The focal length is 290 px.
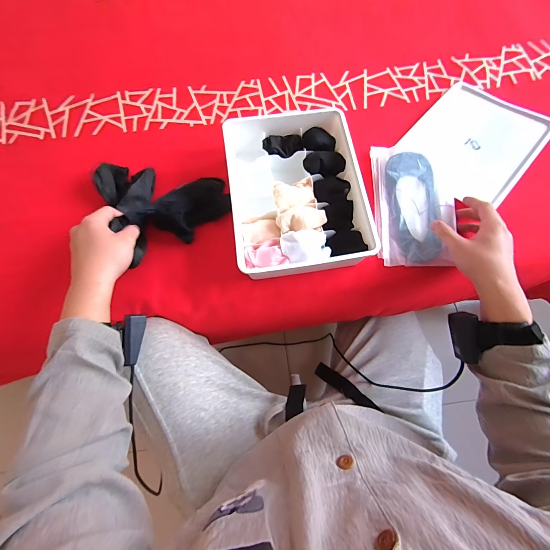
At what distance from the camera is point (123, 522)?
0.906 ft

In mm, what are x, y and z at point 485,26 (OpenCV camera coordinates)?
(500, -589, 678)

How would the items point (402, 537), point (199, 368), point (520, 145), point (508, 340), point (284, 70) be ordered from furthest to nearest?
1. point (284, 70)
2. point (520, 145)
3. point (199, 368)
4. point (508, 340)
5. point (402, 537)

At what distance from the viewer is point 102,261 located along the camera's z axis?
1.269 ft

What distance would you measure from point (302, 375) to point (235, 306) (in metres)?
0.708

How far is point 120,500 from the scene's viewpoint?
30.7cm

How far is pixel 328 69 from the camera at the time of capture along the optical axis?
2.112 feet

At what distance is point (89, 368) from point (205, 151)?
0.445 meters

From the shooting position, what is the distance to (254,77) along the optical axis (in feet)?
2.100

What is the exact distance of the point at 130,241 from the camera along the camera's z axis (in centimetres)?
42.3

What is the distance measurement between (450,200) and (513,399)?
1.039 ft

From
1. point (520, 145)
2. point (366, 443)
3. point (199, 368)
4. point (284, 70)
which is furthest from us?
point (284, 70)

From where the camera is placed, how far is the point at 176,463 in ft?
1.395

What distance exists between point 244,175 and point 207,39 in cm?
40.0

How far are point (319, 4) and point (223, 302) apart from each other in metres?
0.777

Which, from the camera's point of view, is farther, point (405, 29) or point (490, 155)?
point (405, 29)

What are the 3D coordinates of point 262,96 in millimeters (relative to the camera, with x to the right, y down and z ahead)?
(-27, -388, 619)

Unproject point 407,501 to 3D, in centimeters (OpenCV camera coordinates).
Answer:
(10.9, 18.8, 23.6)

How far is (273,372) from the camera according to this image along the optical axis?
1233mm

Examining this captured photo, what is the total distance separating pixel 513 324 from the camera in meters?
0.371

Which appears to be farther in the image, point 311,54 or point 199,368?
point 311,54

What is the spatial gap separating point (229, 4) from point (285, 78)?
0.264 meters

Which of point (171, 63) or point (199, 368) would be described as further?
point (171, 63)
